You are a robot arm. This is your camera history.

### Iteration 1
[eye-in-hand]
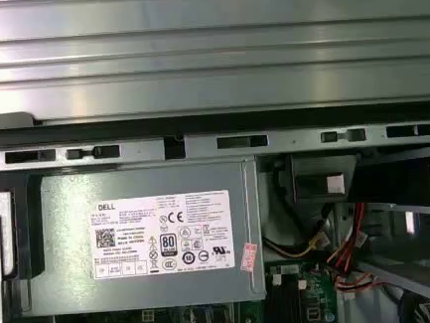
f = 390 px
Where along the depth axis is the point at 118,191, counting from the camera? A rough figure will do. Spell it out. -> two hundred eleven millimetres
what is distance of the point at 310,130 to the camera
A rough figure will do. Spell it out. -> two hundred fifteen millimetres

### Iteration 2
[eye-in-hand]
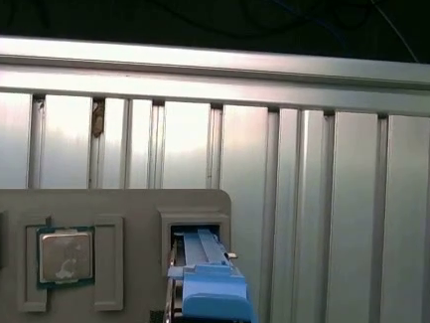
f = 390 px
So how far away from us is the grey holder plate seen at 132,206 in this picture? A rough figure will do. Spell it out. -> two hundred fifty-three millimetres
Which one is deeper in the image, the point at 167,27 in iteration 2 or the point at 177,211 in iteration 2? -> the point at 167,27 in iteration 2
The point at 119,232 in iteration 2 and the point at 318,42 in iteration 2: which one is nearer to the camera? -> the point at 119,232 in iteration 2

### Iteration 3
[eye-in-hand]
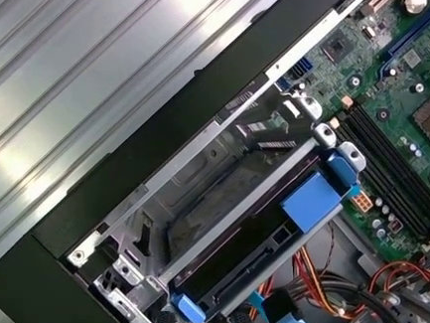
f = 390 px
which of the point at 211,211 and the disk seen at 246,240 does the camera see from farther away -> the point at 211,211
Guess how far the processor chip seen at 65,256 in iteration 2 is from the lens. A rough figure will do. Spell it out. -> two hundred thirty-seven millimetres
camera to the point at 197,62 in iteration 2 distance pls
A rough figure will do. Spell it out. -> two hundred seventy-one millimetres
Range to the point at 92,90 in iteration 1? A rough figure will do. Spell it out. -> three hundred seventy-three millimetres
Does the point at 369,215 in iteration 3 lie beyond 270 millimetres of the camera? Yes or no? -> yes
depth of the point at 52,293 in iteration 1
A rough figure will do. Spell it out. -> two hundred four millimetres
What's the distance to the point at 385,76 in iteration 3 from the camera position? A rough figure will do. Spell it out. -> three hundred fifty-two millimetres
